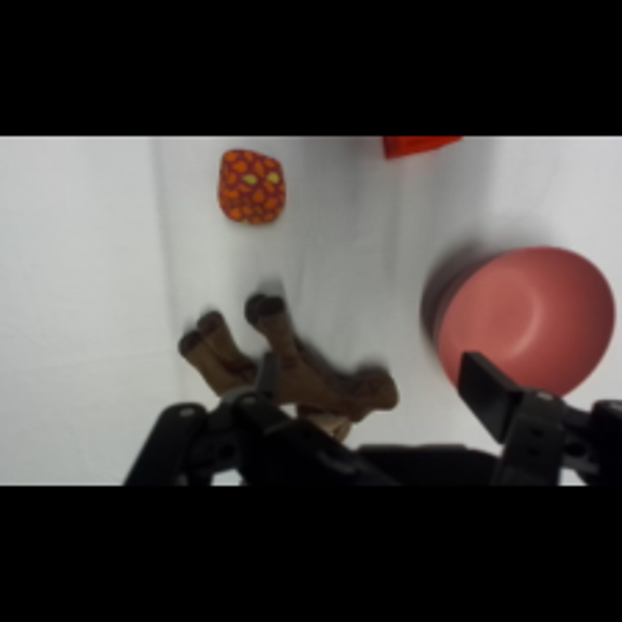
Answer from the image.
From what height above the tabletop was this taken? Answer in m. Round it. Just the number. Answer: 0.37
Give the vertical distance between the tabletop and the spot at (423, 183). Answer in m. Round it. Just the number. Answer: 0.00
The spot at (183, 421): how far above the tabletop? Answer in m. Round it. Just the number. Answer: 0.29
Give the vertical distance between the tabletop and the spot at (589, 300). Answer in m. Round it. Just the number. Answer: 0.05
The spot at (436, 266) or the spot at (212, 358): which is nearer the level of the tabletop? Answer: spot at (436, 266)
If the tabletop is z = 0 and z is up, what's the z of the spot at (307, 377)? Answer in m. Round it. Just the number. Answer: 0.05
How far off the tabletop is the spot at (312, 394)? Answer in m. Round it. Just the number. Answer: 0.05
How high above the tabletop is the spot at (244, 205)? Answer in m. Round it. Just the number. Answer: 0.04
